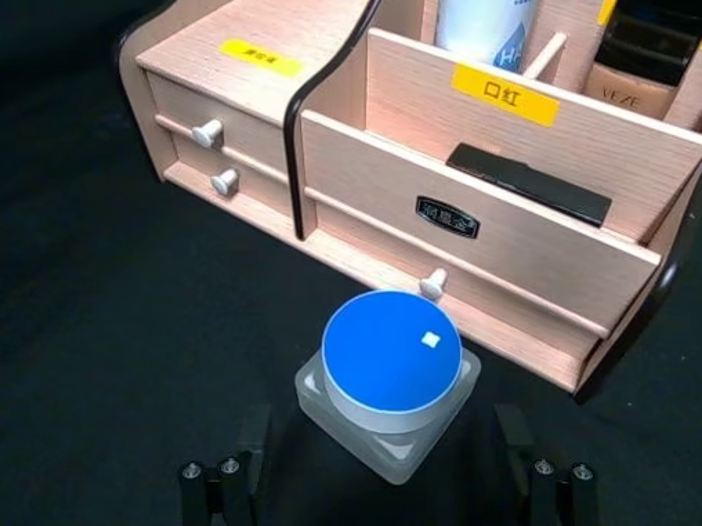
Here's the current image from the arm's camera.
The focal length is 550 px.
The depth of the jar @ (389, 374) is 20.2 centimeters.
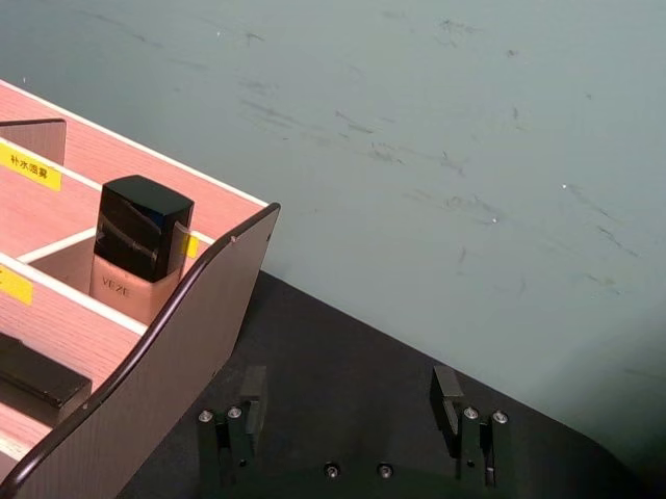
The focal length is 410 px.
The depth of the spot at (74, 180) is 23.2 centimeters.
